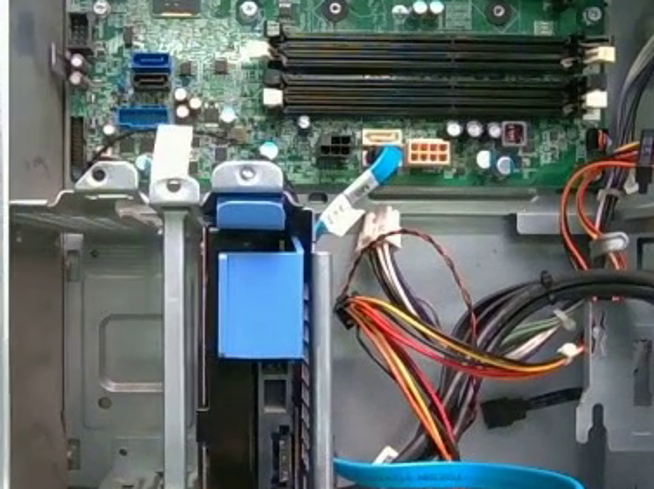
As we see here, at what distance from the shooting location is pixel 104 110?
0.978 ft

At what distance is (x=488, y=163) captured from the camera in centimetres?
31.5

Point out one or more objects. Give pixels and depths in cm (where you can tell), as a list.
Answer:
- disk [262, 304]: 16.7 cm
- motherboard [391, 13]: 31.8 cm
- flat blue data cable [460, 484]

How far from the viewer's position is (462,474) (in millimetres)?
211

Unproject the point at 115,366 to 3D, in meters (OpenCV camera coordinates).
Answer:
(-0.099, 0.057, 0.311)

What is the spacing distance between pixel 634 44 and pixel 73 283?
287 millimetres

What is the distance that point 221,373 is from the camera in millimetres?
169

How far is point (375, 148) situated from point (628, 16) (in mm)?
143

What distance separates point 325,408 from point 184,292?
0.048 metres

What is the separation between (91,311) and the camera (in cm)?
31.0

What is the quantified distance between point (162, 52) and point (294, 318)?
0.174 m

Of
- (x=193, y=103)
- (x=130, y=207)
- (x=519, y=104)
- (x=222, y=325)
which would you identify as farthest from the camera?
(x=519, y=104)

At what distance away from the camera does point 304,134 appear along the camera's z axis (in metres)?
0.309

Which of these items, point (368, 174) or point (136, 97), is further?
point (136, 97)

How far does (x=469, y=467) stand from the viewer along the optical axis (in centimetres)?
21.1

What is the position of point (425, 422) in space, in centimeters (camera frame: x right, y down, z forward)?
(3.6, 6.6, 25.6)

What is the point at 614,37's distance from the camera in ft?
1.127

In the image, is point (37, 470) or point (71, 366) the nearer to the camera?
point (37, 470)
